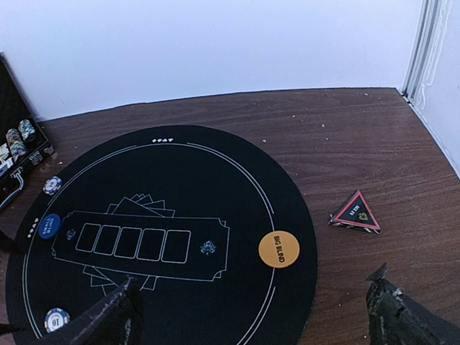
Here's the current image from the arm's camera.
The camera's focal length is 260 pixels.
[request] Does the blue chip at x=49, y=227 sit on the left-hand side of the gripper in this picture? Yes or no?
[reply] Yes.
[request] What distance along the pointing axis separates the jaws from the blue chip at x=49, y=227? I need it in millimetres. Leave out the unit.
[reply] 190
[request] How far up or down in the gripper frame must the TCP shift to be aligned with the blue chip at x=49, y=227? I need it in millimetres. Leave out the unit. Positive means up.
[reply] -146
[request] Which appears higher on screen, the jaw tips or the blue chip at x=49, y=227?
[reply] The blue chip at x=49, y=227.
